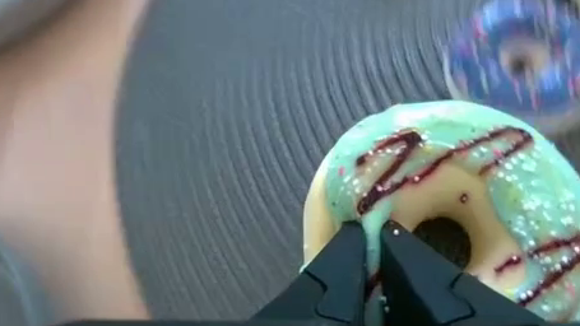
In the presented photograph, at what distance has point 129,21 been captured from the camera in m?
0.21

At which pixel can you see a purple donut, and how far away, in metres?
(522,57), 0.126 metres

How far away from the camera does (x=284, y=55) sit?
17.3cm

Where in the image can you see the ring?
(343, 196)

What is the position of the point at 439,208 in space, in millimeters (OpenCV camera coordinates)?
(41, 12, 108)

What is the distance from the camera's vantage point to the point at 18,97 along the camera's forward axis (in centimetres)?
20.6

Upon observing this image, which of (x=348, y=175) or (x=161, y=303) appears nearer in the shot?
(x=348, y=175)

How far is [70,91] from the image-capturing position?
198 millimetres

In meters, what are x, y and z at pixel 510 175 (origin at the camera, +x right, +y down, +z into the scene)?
(0.057, 0.003, 0.101)

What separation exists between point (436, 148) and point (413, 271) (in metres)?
0.04

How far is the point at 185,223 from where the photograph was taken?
153 millimetres

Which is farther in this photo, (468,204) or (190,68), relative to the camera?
(190,68)

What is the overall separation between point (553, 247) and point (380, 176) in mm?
46

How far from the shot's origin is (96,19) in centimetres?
21.4

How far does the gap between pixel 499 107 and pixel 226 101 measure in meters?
0.10

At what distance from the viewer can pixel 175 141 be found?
17.0 centimetres

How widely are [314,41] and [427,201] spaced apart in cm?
9.3

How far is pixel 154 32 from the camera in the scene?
0.20m

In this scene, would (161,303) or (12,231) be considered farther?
(12,231)
